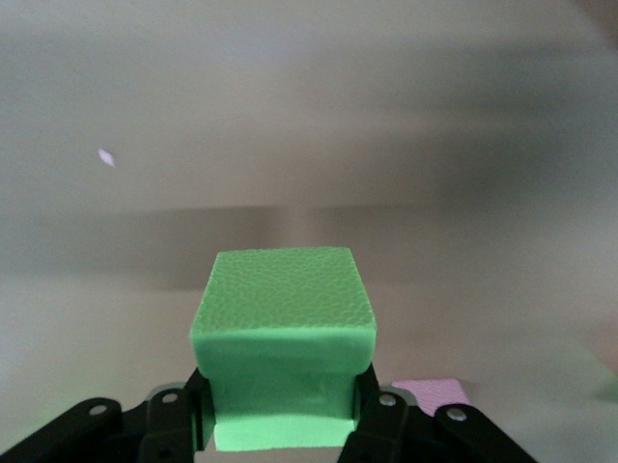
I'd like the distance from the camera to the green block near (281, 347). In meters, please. Depth: 0.123 m.
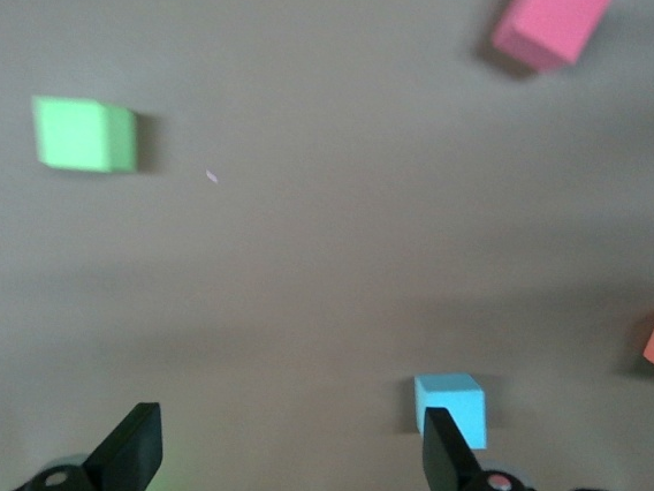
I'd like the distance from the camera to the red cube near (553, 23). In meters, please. Depth: 0.378 m.
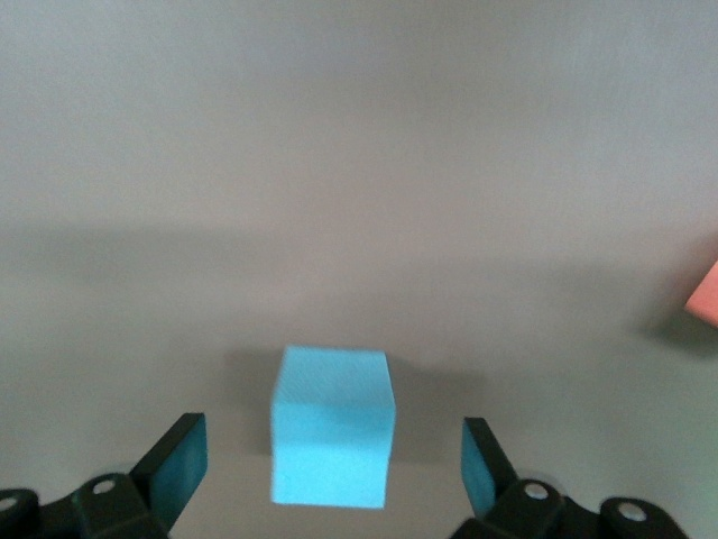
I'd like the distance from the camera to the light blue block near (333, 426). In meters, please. Depth: 0.205 m.
